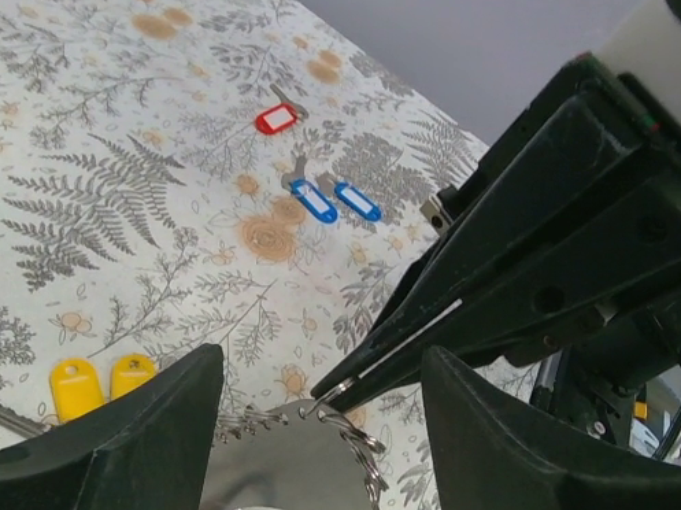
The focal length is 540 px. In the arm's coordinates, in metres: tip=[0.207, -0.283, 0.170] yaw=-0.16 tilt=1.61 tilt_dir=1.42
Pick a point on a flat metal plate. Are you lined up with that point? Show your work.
Flat metal plate: pixel (289, 466)
Spot straight below the gripper: (262, 426)
Gap right in the image ~ 0.014 m
Gap up in the image ~ -0.009 m
Image right, in the arm's axes = (cos(yaw), sin(yaw)) = (cos(-0.16), sin(-0.16)) = (0.987, -0.159)
Image up, in the arm's axes = (-sin(yaw), cos(yaw)) = (0.159, 0.987)
Move = gap right * image right + gap up * image up = 0.014 * (0.987, -0.159) + (-0.009) * (0.159, 0.987) = (0.012, -0.011) m
Target = tip + move = (0.207, -0.283) + (0.012, -0.011) = (0.219, -0.294) m
Length of the move = sqrt(0.012**2 + (-0.011)**2) = 0.016 m
Lined up (within 0.02 m)? 0.016 < 0.02, so yes
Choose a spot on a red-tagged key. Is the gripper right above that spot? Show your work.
Red-tagged key: pixel (276, 117)
Spot straight below the gripper: (262, 426)
Gap right in the image ~ 0.017 m
Gap up in the image ~ 0.355 m
Image right, in the arm's axes = (cos(yaw), sin(yaw)) = (cos(-0.16), sin(-0.16)) = (0.987, -0.159)
Image up, in the arm's axes = (-sin(yaw), cos(yaw)) = (0.159, 0.987)
Move = gap right * image right + gap up * image up = 0.017 * (0.987, -0.159) + 0.355 * (0.159, 0.987) = (0.073, 0.348) m
Target = tip + move = (0.207, -0.283) + (0.073, 0.348) = (0.280, 0.065) m
Length of the move = sqrt(0.073**2 + 0.348**2) = 0.356 m
Lined up (within 0.02 m)? 0.356 >= 0.02, so no
